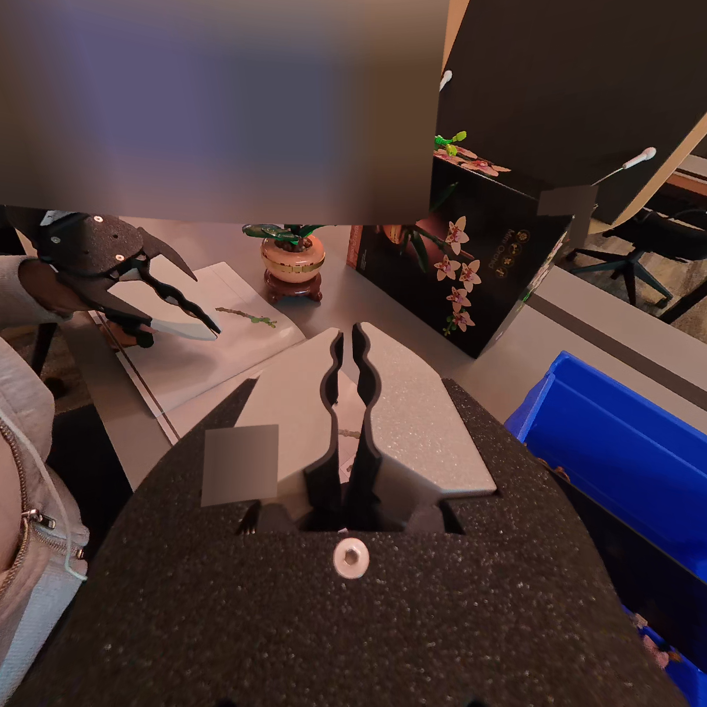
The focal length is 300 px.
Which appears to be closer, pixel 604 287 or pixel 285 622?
pixel 285 622

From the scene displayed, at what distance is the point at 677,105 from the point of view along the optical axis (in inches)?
10.83

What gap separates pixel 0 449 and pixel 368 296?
0.388 m

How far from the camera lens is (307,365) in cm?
10.1

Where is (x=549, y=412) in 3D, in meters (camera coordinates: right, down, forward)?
(0.187, 0.057, 0.282)

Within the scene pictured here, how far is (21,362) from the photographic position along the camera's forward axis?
0.217 metres

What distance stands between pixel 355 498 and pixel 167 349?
0.840ft

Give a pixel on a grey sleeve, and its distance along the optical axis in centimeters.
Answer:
[16,296], 26.7 centimeters

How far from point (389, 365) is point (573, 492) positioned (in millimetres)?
195

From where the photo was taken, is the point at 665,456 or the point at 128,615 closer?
the point at 128,615

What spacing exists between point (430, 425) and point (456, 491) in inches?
0.72

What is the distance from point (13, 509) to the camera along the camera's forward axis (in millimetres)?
186

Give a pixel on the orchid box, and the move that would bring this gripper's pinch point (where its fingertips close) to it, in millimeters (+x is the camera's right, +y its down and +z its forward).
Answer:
(478, 275), offset (143, -78, 192)

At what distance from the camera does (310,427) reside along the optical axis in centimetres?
7.8

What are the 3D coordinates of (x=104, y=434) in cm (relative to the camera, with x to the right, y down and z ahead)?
(-31.6, 10.2, 37.5)

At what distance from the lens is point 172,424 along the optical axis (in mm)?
275

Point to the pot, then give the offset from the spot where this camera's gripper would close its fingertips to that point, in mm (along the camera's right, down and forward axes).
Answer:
(294,264), offset (-71, -98, 218)

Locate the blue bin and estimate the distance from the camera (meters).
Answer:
[612,428], 0.253 meters

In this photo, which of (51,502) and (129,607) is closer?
(129,607)

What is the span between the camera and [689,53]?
26.4 cm

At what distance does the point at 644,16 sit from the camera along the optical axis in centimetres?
27.5
